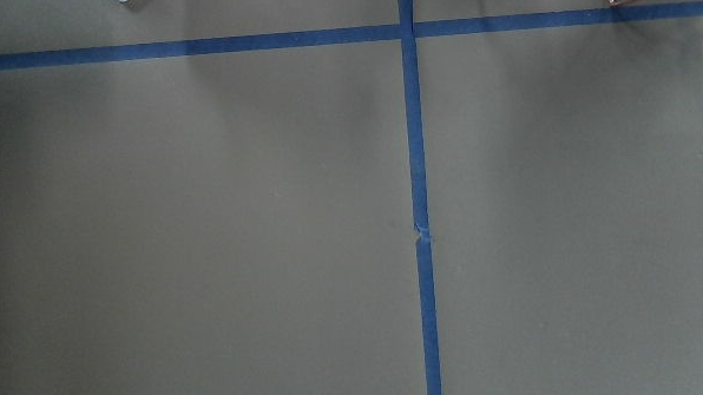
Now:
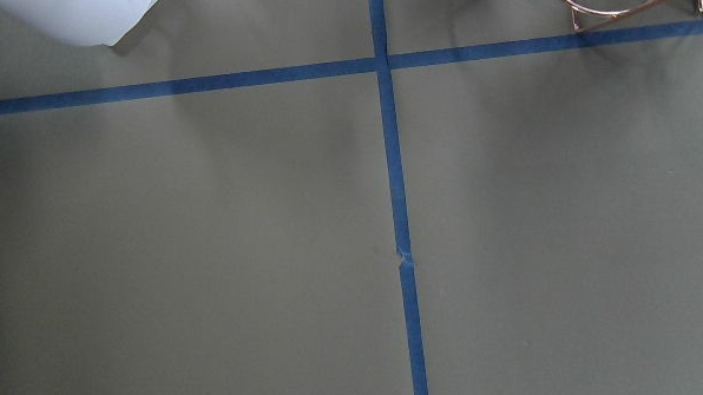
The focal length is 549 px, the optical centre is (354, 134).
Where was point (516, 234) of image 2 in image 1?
[537, 213]
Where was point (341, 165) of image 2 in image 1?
[360, 136]
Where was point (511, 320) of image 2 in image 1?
[528, 301]
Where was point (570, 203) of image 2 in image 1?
[595, 183]
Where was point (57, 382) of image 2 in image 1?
[58, 348]
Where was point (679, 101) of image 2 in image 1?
out of view
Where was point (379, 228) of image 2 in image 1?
[396, 202]
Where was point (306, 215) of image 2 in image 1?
[321, 186]
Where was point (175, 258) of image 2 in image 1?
[184, 226]
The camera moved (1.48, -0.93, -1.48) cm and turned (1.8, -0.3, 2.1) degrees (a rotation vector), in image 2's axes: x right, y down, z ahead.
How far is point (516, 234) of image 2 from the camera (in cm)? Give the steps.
In image 1: (537, 213)
Lens distortion: small
With the camera's turn undone = (537, 213) rotated by (-1.8, 0.3, -2.1) degrees = (544, 224)
Parallax in x = 544 − 516 = 28 px
Pixels from centre = 544 − 354 = 190 px
Depth = (focal length × move right − pixels from centre × move ahead) / parallax = (549 × 1.48 − 190 × (-1.48)) / 28 = (812.52 − (-281.2)) / 28 = 1093.72 / 28 = 39.1 cm
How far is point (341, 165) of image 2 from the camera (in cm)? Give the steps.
In image 1: (360, 136)
Lens distortion: small
With the camera's turn undone = (360, 136) rotated by (-1.8, 0.3, -2.1) degrees = (363, 153)
Parallax in x = 363 − 341 = 22 px
Pixels from centre = 363 − 354 = 9 px
Depth = (focal length × move right − pixels from centre × move ahead) / parallax = (549 × 1.48 − 9 × (-1.48)) / 22 = (812.52 − (-13.32)) / 22 = 825.84 / 22 = 37.5 cm
